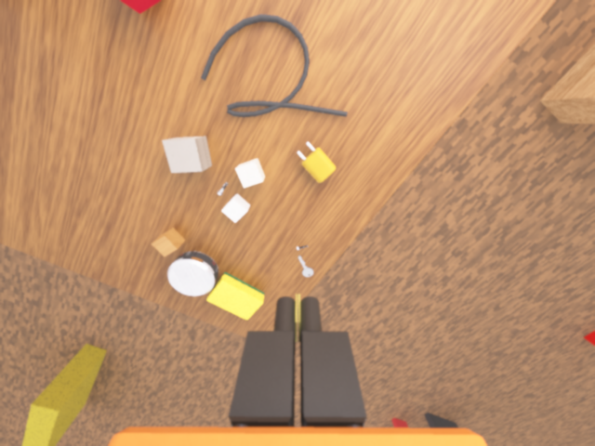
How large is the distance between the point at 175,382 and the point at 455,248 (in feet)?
7.327

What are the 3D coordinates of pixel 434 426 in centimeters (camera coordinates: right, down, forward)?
(119.6, 178.0, 193.4)

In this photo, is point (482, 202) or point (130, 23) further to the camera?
point (482, 202)

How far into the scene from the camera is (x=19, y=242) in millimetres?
408

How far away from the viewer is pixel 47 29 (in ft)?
0.912

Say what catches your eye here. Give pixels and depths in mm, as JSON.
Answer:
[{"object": "charger", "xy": [317, 163], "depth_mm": 338}, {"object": "block", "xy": [250, 173], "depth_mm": 330}, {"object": "key", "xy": [306, 269], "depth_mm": 444}, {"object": "bolt", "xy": [222, 189], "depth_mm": 365}]

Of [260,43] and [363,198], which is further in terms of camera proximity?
[363,198]

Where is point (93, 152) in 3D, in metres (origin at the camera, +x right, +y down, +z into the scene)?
(-0.315, -0.108, 0.343)

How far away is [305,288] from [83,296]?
163.5 centimetres

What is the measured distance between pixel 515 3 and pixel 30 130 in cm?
68.2

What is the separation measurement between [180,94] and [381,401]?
2556mm

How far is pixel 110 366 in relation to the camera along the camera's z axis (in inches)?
65.25

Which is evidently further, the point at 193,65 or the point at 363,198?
the point at 363,198

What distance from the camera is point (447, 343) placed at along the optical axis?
63.81 inches

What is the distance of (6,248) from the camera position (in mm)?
1204

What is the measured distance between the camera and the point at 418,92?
0.316 metres

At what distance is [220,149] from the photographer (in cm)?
34.4

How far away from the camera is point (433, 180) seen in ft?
3.572
